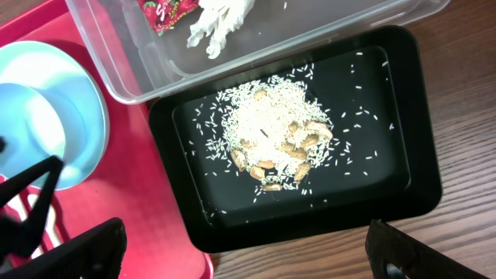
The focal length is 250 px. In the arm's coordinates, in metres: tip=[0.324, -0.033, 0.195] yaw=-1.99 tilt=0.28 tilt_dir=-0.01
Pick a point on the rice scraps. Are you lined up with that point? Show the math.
Rice scraps: pixel (270, 136)
Spot straight below the gripper: (265, 140)
Error right in the image ≈ 0.005 m
Error up in the image ≈ 0.006 m
Image right, in the arm's axes = (cos(yaw), sin(yaw)) = (cos(-1.99), sin(-1.99)) = (-0.407, -0.913)
Image up, in the arm's axes = (-sin(yaw), cos(yaw)) = (0.913, -0.407)
Move = error right * image right + error up * image up = 0.005 * (-0.407, -0.913) + 0.006 * (0.913, -0.407) = (0.003, -0.007) m
Target = tip + move = (0.324, -0.033) + (0.003, -0.007) = (0.327, -0.040) m
Distance to move = sqrt(0.003^2 + (-0.007)^2) = 0.008 m
Lined up (within 0.02 m)? 0.008 < 0.02, so yes
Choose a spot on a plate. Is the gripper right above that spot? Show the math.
Plate: pixel (81, 101)
Spot straight below the gripper: (265, 140)
Error right in the image ≈ -0.222 m
Error up in the image ≈ 0.042 m
Image right, in the arm's axes = (cos(yaw), sin(yaw)) = (cos(-1.99), sin(-1.99)) = (-0.407, -0.913)
Image up, in the arm's axes = (-sin(yaw), cos(yaw)) = (0.913, -0.407)
Move = error right * image right + error up * image up = -0.222 * (-0.407, -0.913) + 0.042 * (0.913, -0.407) = (0.129, 0.186) m
Target = tip + move = (0.324, -0.033) + (0.129, 0.186) = (0.453, 0.153) m
Distance to move = sqrt(0.129^2 + 0.186^2) = 0.226 m
Lined up (within 0.02 m)? 0.226 >= 0.02, so no
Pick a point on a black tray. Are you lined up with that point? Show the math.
Black tray: pixel (403, 170)
Spot straight below the gripper: (265, 140)
Error right in the image ≈ 0.153 m
Error up in the image ≈ -0.031 m
Image right, in the arm's axes = (cos(yaw), sin(yaw)) = (cos(-1.99), sin(-1.99)) = (-0.407, -0.913)
Image up, in the arm's axes = (-sin(yaw), cos(yaw)) = (0.913, -0.407)
Move = error right * image right + error up * image up = 0.153 * (-0.407, -0.913) + (-0.031) * (0.913, -0.407) = (-0.091, -0.127) m
Target = tip + move = (0.324, -0.033) + (-0.091, -0.127) = (0.233, -0.160) m
Distance to move = sqrt((-0.091)^2 + (-0.127)^2) = 0.156 m
Lined up (within 0.02 m)? 0.156 >= 0.02, so no
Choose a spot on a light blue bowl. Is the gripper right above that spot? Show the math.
Light blue bowl: pixel (28, 123)
Spot straight below the gripper: (265, 140)
Error right in the image ≈ -0.313 m
Error up in the image ≈ 0.012 m
Image right, in the arm's axes = (cos(yaw), sin(yaw)) = (cos(-1.99), sin(-1.99)) = (-0.407, -0.913)
Image up, in the arm's axes = (-sin(yaw), cos(yaw)) = (0.913, -0.407)
Move = error right * image right + error up * image up = -0.313 * (-0.407, -0.913) + 0.012 * (0.913, -0.407) = (0.138, 0.281) m
Target = tip + move = (0.324, -0.033) + (0.138, 0.281) = (0.462, 0.248) m
Distance to move = sqrt(0.138^2 + 0.281^2) = 0.313 m
Lined up (within 0.02 m)? 0.313 >= 0.02, so no
